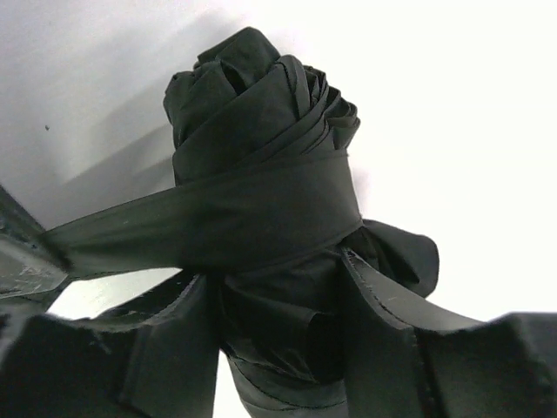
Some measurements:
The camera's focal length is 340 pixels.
How far do you reckon point <178, 168> is from the umbrella at <262, 174>? Roughly is fine. Tell me briefly. Answer: My estimate is 30 mm.
Estimate depth: the umbrella at <262, 174>. Roughly is fine. Tell me briefly. Answer: Around 107 mm.
Please report the distance between the lens and point <210, 138>. Roughly is fine. Tell me briefly. Answer: Around 107 mm.
If I drew a straight line from point <369, 41> to point <210, 138>, how long would it be? Roughly is fine. Tell me briefly. Answer: Roughly 127 mm in a straight line.
Distance of point <204, 222> from camera < 200 mm? Answer: yes
